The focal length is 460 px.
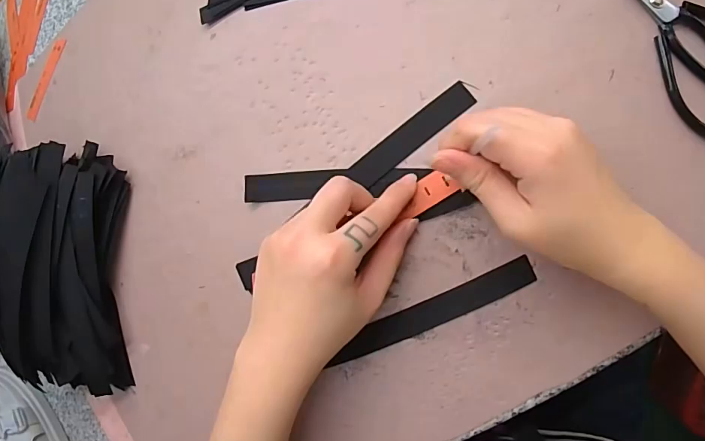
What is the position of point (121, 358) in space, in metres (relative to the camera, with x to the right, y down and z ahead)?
(-0.218, 0.120, 0.372)

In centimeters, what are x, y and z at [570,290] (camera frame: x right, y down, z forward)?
(15.4, 5.0, 29.9)

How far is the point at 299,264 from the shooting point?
260mm

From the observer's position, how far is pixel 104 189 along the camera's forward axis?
351 millimetres

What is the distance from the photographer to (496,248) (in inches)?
12.11

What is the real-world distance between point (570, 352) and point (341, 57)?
27.9 centimetres

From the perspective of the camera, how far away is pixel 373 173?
328 millimetres

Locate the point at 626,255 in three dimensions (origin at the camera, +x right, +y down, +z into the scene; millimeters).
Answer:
(148, 19, 218)

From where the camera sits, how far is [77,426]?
40.7 centimetres

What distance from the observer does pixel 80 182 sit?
344 millimetres

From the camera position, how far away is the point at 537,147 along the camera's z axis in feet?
0.705

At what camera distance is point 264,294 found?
0.921ft

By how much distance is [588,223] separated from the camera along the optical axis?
0.217 metres

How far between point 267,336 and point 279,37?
0.224 m
